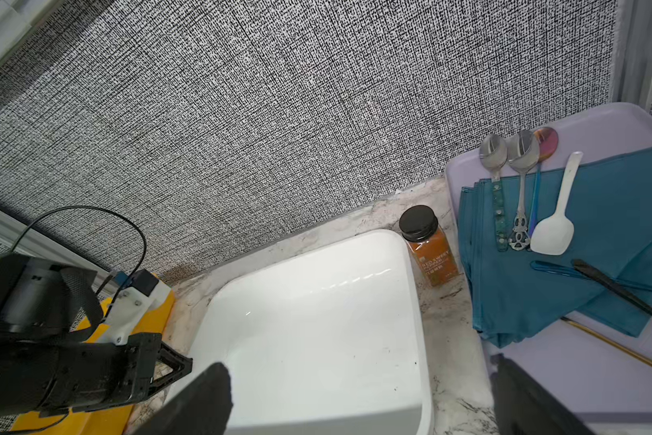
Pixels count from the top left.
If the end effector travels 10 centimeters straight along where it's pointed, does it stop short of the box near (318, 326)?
Yes.

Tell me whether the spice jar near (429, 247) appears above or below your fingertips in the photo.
In the photo, the spice jar near (429, 247) is above the fingertips.

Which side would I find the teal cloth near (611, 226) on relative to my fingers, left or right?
Hmm, right.

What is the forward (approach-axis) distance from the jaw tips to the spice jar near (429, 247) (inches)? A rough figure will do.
About 8 inches.

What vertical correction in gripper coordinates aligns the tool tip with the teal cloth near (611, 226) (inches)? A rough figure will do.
Go 2 inches down.

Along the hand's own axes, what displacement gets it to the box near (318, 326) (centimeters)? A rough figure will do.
Go 6 centimeters left, 20 centimeters down and 22 centimeters forward.

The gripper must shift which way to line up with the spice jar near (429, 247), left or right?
From what I can see, right.

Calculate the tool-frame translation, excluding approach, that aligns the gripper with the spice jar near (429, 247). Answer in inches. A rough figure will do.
Go 3 inches right and 3 inches down.

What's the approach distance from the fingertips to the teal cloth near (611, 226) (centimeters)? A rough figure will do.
I'd say 21 centimeters.

